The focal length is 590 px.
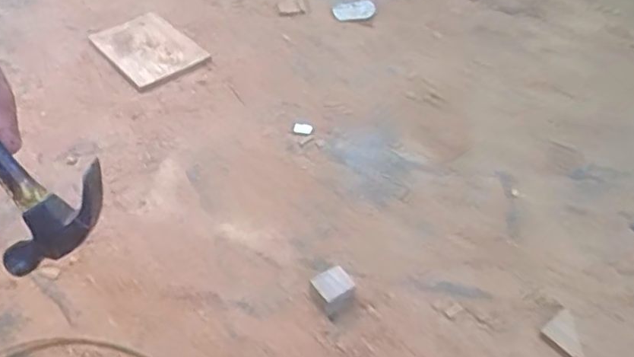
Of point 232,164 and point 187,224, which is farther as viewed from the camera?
point 232,164

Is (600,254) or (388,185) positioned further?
(388,185)

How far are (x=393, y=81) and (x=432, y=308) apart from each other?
62.6 centimetres

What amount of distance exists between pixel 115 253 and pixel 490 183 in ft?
2.310

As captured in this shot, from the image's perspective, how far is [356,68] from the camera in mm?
1447

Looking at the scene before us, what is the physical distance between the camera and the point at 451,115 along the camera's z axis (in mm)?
1292

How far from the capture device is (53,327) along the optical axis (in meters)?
0.931

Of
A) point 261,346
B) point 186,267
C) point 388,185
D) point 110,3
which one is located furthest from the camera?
point 110,3

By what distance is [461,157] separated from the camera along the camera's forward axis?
1202 mm

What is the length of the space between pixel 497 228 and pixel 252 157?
19.00 inches

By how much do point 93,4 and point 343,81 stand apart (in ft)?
2.741

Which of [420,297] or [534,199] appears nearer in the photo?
[420,297]

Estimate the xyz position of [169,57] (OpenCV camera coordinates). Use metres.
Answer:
(-0.367, -0.301, 1.412)

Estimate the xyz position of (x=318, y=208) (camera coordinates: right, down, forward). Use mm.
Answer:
(1, 54, 1116)

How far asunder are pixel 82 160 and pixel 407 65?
2.596 ft

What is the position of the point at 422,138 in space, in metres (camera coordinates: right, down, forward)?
(0.214, -0.086, 1.249)

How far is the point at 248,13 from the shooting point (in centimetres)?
163.2

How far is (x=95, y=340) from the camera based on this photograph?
91.4 centimetres

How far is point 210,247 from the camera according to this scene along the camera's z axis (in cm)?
104.6

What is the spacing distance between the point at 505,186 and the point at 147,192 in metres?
0.677

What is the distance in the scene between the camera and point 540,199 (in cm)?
110.0

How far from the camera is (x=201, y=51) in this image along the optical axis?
1.414m

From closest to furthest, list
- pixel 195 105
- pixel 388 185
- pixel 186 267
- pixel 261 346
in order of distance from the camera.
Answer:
pixel 261 346, pixel 186 267, pixel 388 185, pixel 195 105
